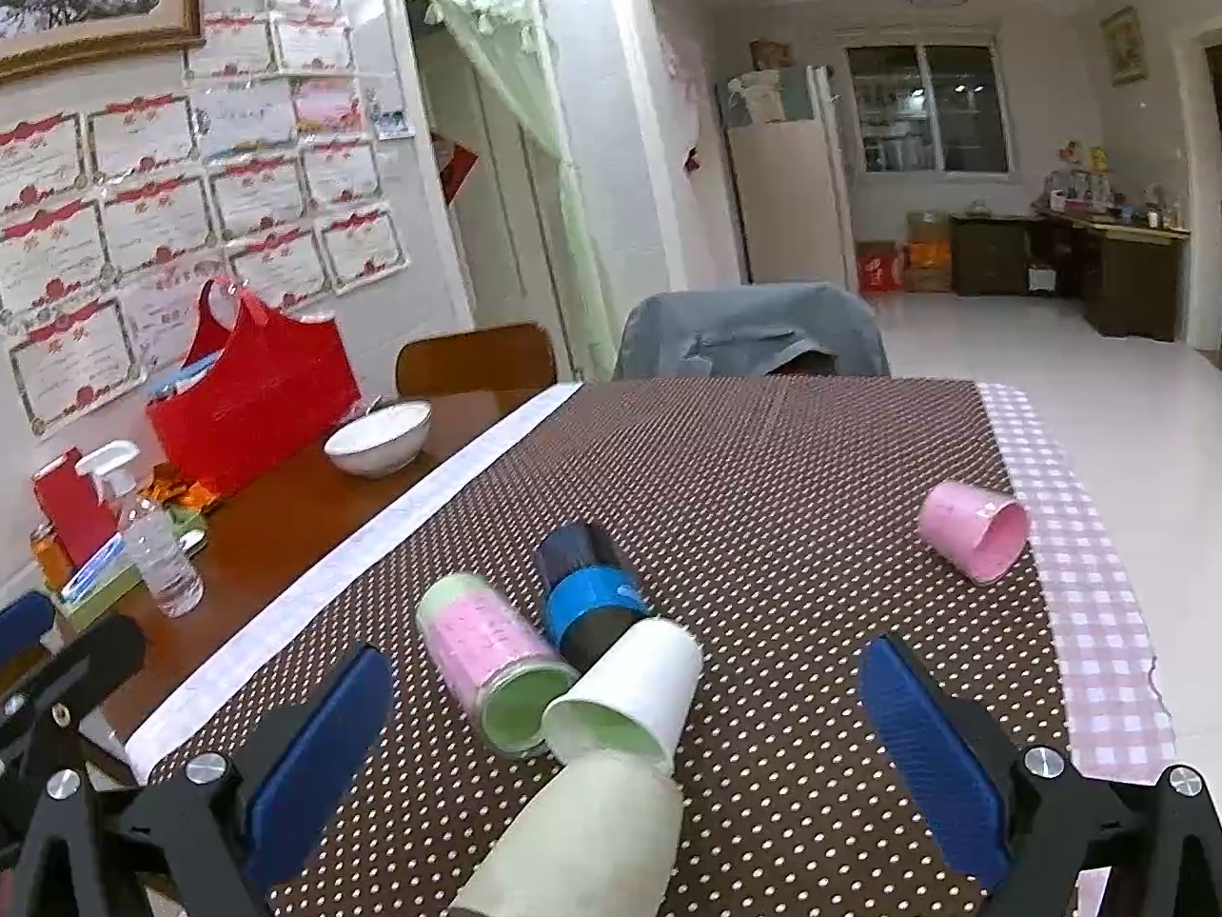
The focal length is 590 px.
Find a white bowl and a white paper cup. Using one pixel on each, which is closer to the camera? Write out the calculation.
White bowl: at (396, 446), depth ≈ 77.0 cm
White paper cup: at (629, 704), depth ≈ 27.4 cm
Comparison: 27.4 < 77.0
Answer: white paper cup
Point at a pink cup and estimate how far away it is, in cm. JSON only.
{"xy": [973, 528], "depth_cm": 36.2}
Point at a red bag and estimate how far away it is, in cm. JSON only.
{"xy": [280, 381], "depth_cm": 96.0}
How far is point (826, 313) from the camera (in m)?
0.982
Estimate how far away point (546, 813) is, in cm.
22.1
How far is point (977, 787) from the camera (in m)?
0.065
